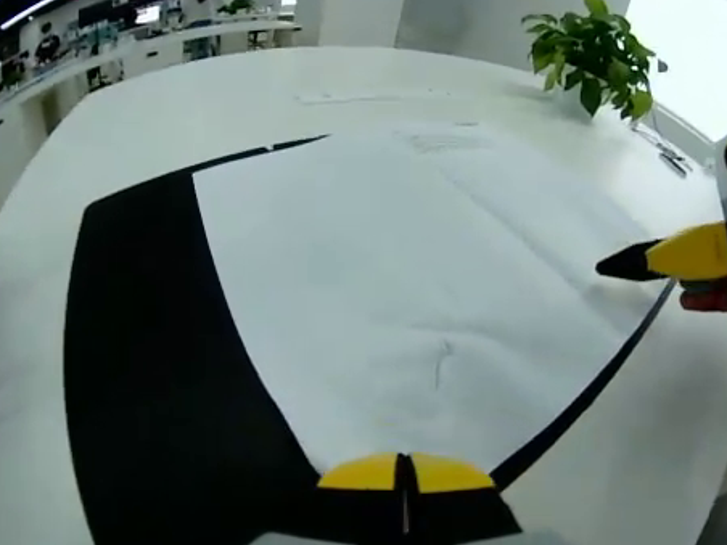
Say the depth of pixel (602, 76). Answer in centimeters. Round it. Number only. 57
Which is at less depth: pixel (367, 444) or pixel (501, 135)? pixel (367, 444)
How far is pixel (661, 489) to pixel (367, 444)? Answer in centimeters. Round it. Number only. 17
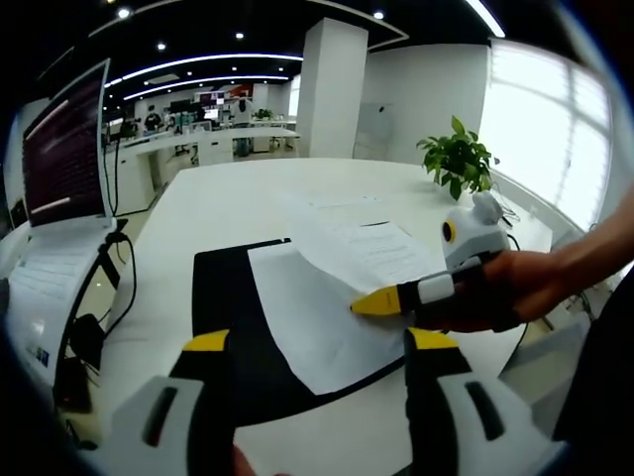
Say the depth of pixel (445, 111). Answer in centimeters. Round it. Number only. 197
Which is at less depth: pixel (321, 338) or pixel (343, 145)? pixel (321, 338)
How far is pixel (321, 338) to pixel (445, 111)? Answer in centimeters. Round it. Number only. 296
